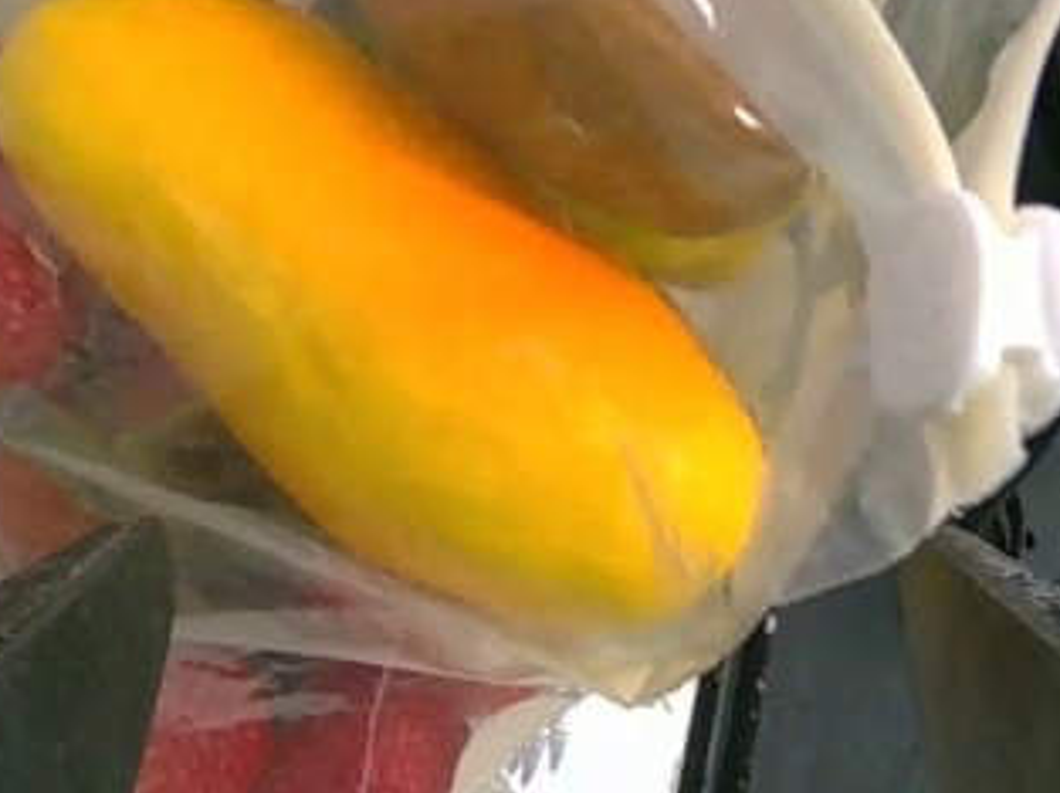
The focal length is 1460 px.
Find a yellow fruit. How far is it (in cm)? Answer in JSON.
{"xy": [458, 381], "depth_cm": 16.1}
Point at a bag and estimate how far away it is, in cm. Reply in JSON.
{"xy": [421, 242], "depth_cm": 16.8}
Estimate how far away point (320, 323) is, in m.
0.164
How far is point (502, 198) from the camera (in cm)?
17.6
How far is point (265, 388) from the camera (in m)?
0.167
